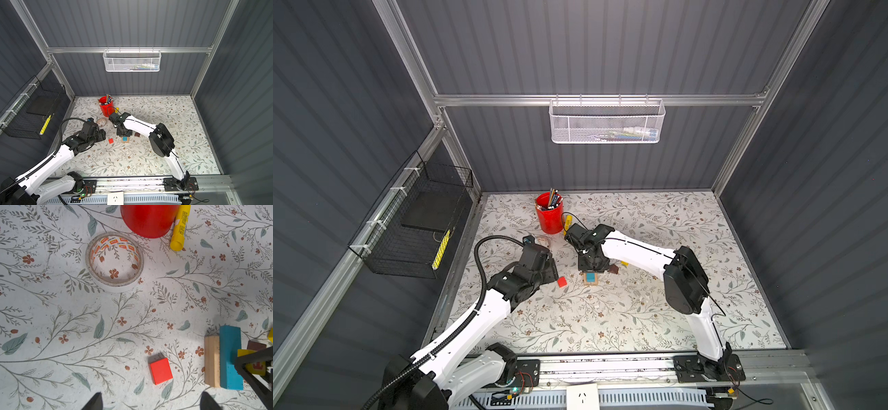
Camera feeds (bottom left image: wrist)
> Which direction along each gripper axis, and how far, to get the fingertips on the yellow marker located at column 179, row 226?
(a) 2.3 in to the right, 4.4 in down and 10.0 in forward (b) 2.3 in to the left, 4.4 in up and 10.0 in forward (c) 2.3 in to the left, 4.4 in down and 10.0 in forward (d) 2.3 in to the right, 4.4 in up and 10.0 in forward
d
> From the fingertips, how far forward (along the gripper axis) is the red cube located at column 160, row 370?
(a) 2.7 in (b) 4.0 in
b
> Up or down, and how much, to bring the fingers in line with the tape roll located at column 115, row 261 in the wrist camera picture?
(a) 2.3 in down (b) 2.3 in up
b
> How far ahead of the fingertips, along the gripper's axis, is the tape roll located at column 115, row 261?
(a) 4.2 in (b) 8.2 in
b
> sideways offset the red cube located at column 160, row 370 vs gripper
0.7 in to the right
